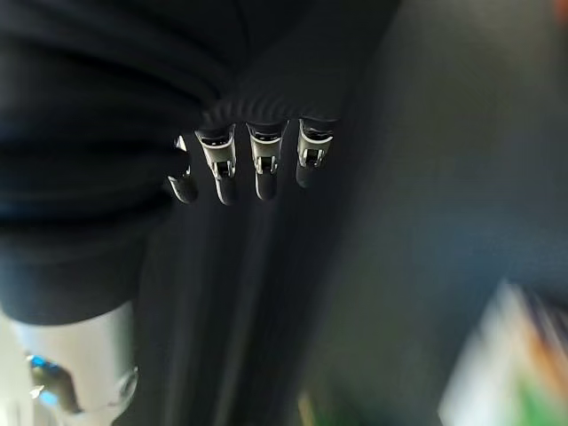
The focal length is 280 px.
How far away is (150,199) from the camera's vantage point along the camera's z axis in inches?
2.45

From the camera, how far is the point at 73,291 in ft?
0.23

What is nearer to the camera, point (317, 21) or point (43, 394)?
point (317, 21)

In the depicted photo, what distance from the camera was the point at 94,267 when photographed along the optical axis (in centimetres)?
6.6

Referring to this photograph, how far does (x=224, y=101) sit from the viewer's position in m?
0.06

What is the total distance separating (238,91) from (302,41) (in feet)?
0.05

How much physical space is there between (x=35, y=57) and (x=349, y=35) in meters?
0.06

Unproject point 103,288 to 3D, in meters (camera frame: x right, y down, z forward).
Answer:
(-0.043, 0.016, 0.071)

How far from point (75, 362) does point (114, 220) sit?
0.05 metres

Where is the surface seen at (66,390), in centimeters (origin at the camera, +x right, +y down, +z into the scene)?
(-6.2, 5.0, 8.5)

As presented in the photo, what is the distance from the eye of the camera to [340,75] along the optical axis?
0.06 meters

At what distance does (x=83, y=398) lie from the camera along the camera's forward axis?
87 mm

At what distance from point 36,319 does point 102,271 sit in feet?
0.07

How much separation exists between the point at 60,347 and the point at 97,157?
58 mm

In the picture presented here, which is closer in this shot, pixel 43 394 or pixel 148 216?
pixel 148 216

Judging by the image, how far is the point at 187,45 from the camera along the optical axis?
1.95 inches

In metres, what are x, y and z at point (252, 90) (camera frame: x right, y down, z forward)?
(-0.004, -0.030, 0.062)

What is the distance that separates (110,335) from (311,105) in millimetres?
86

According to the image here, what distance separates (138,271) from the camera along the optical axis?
7.7cm

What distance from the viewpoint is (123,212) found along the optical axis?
60mm
